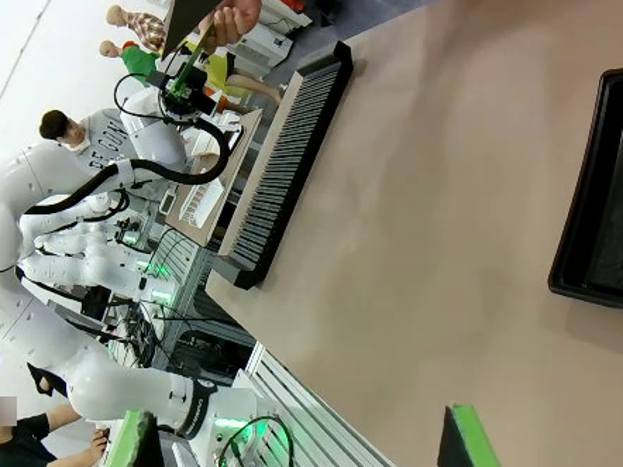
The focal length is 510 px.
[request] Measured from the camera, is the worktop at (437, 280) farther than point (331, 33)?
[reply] nope
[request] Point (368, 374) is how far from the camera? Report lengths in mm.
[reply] Close to 525mm.
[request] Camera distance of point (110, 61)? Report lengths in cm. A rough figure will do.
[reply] Roughly 463cm.
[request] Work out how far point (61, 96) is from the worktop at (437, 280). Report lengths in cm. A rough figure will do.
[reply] Roughly 499cm.
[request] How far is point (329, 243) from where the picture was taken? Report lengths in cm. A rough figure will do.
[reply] Around 72cm.
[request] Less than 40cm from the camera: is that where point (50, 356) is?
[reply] nope
